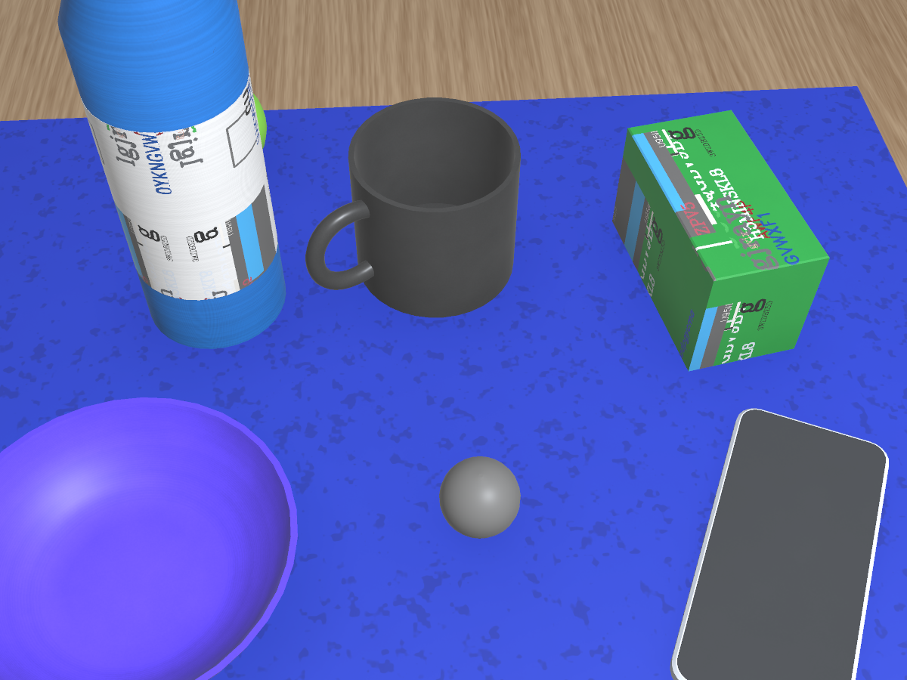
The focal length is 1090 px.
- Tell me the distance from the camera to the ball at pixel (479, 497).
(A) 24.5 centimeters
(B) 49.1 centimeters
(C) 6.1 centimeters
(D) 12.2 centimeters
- B
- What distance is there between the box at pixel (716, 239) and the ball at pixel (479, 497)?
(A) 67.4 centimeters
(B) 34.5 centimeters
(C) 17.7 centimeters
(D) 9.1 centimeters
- C
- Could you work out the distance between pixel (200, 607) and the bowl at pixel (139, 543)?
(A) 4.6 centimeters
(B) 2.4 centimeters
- A
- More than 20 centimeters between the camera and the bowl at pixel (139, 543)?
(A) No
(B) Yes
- B
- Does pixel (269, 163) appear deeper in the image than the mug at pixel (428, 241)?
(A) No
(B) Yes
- B
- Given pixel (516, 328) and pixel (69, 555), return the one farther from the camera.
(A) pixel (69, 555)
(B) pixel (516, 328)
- B
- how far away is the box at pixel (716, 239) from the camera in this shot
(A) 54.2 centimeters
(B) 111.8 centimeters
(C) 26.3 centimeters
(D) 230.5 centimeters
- A
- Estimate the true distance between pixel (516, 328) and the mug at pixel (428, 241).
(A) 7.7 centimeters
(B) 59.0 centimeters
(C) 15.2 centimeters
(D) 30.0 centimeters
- A
